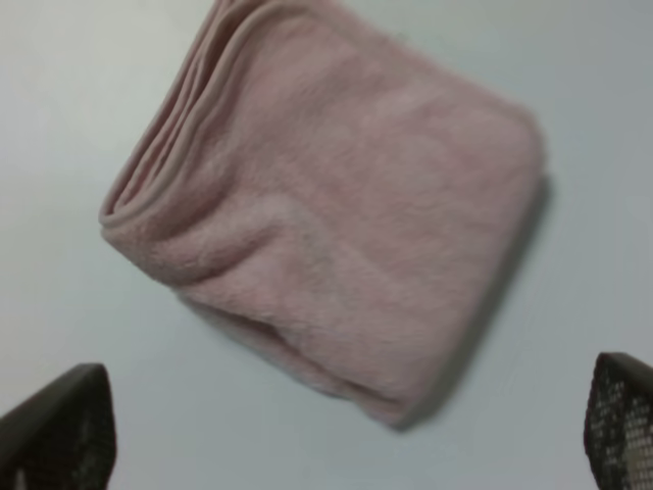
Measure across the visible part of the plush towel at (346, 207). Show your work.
Physical span ≈ 19.6 cm
Endpoints: (162, 105), (488, 286)
Apparent span = √((488 − 162)² + (286 − 105)²) = 373 px
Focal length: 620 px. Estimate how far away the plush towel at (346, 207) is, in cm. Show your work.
Depth = focal length × physical span / apparent span = 620 × 19.6 / 373 = 32.6 cm
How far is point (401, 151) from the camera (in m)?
0.32
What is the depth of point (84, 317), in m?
0.36
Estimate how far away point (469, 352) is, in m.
0.36
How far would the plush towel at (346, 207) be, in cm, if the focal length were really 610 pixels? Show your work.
Depth = focal length × physical span / apparent span = 610 × 19.6 / 373 = 32.1 cm
